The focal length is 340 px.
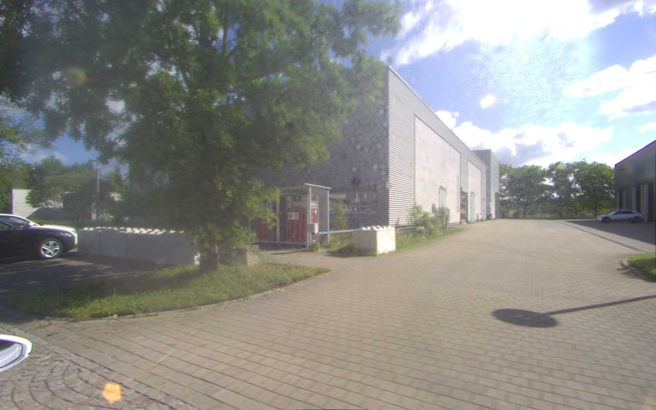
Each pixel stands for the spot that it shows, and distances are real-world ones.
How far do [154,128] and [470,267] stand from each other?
7662 mm

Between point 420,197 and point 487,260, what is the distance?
1308cm

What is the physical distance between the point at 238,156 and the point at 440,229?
1701 cm

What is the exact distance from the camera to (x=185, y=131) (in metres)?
4.81

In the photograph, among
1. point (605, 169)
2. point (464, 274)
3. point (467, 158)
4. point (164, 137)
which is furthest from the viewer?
point (605, 169)

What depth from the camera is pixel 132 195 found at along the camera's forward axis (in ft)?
69.6

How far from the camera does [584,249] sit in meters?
12.7

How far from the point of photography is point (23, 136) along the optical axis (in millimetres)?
42383

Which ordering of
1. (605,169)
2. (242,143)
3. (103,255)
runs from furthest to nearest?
(605,169) > (103,255) > (242,143)

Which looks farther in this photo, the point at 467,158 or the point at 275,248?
the point at 467,158

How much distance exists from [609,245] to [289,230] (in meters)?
14.0

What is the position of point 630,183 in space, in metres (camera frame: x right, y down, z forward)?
(48.94, -4.28, 54.28)

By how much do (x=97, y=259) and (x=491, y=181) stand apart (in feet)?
201

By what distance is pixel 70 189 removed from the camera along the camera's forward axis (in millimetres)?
21784

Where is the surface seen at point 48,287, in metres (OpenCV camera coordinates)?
(-5.64, 1.47, 6.75)

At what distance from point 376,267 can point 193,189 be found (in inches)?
184

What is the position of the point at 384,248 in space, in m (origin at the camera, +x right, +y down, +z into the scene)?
(1.77, 1.13, 10.70)

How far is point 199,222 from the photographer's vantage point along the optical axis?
6.47 metres

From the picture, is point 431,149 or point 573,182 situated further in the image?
point 573,182

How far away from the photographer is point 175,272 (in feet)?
25.8

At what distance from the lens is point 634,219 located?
4157 centimetres

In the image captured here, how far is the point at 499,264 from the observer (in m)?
8.93

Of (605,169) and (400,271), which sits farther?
(605,169)
